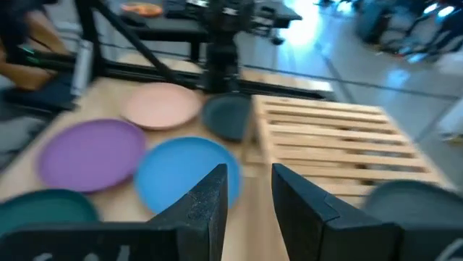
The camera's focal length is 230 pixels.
### which way does the teal plate near [51, 206] need to move to get to the blue plate near [182, 159]? left or right?
right

### with the blue plate near [182, 159] as reference, is the teal plate near [51, 206] up or down in the image
down

### Determine whether a 10 centimetres forward translation of the gripper moves the fingertips beyond the point level with the teal plate near [51, 206].
no

### Will the fingertips stop short of the blue plate near [182, 159] if the gripper is pushed forward 79 centimetres?
no

